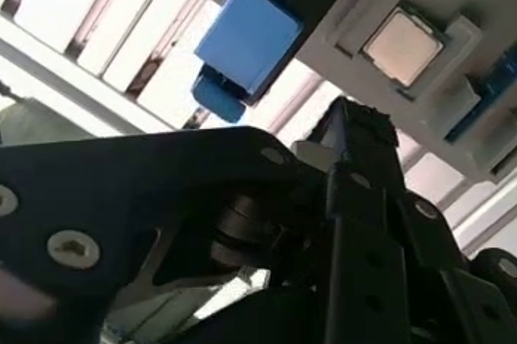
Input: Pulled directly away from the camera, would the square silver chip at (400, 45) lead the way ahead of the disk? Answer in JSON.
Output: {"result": "yes"}
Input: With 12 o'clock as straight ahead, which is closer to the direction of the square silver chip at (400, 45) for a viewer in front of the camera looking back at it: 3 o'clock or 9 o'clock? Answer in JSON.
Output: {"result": "9 o'clock"}
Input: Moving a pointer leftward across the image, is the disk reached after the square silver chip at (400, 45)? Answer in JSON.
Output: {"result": "yes"}
